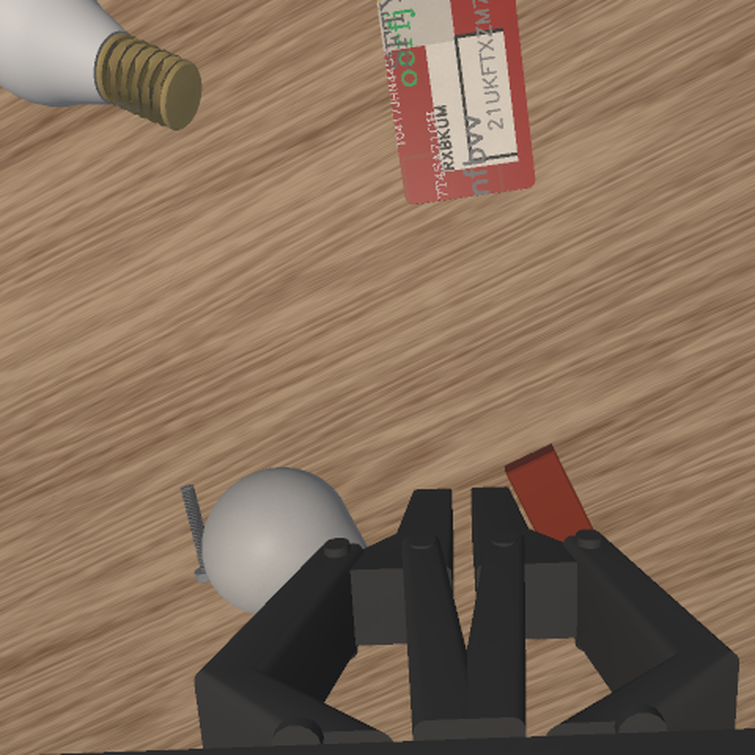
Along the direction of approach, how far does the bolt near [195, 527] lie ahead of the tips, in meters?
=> about 0.119 m
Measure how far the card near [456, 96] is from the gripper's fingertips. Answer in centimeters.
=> about 17.7 cm
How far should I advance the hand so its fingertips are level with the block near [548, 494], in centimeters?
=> about 10.9 cm
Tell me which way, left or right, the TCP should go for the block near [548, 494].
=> right
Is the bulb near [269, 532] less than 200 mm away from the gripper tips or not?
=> yep
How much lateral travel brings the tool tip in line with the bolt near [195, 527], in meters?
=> left by 0.116 m
